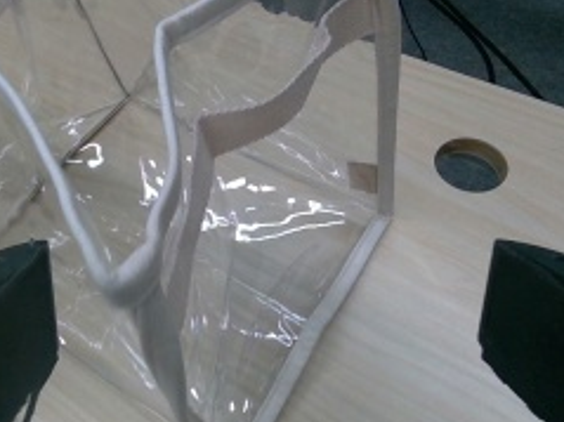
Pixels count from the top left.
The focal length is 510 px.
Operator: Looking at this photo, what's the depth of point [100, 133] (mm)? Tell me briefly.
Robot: 414 mm, roughly.
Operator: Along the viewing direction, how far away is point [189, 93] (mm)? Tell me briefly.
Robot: Somewhere near 435 mm.
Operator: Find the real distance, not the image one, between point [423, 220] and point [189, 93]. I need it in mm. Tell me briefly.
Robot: Looks like 217 mm.
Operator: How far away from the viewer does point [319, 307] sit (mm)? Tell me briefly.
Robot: Point [319, 307] sits about 328 mm away.
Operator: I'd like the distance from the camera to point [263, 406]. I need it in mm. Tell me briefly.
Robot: About 295 mm.
